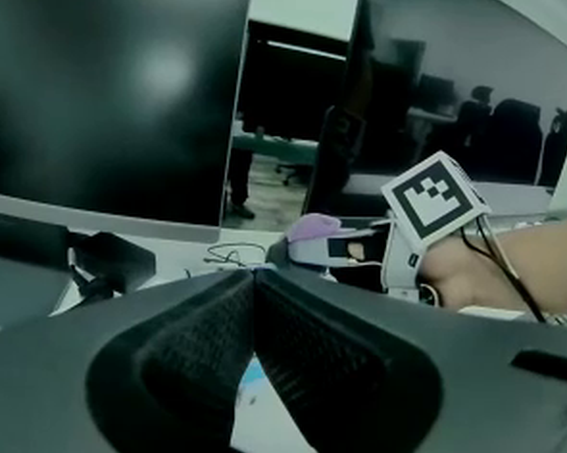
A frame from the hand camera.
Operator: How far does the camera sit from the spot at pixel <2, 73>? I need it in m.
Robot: Estimated at 0.166 m.
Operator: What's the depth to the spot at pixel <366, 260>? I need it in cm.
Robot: About 28.3 cm from the camera.
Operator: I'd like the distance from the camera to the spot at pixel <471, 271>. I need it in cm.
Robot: Estimated at 24.9 cm.
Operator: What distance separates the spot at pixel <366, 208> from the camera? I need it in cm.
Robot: Roughly 41.8 cm from the viewpoint.
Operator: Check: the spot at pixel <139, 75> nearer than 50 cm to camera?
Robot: yes
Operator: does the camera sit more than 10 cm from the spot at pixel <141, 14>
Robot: yes
